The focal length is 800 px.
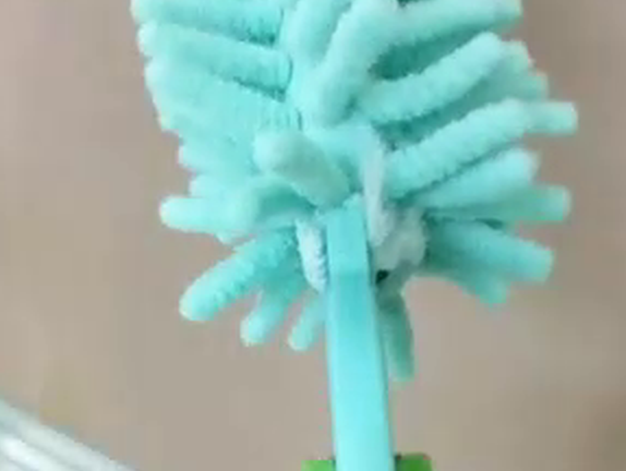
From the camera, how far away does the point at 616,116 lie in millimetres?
402

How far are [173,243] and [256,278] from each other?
0.35 metres

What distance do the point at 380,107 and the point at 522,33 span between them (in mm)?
311

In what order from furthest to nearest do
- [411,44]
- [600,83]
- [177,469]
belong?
[177,469] > [600,83] > [411,44]

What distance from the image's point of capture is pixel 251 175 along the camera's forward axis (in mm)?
150

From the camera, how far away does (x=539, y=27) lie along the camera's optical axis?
418mm

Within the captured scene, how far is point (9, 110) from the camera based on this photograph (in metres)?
0.56

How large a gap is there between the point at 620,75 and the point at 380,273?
310 millimetres

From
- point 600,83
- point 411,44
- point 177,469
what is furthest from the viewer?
point 177,469

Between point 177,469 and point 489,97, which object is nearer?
point 489,97

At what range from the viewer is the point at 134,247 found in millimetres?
514

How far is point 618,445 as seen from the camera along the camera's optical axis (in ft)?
1.31

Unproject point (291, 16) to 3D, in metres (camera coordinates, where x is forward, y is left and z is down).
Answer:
(0.147, 0.004, -0.042)

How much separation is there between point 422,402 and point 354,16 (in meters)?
0.34

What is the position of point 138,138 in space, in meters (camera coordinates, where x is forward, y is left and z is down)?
(0.514, 0.115, -0.065)

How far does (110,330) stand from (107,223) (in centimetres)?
7.3

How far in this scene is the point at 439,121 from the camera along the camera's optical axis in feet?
0.48

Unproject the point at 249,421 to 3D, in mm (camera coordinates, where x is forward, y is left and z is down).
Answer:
(482, 39, 116)

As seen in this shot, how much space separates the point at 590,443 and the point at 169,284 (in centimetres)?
27.6

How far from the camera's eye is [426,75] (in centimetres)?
14.3

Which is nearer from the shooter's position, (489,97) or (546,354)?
(489,97)

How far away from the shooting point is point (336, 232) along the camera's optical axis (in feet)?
0.47

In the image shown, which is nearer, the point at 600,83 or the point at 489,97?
the point at 489,97
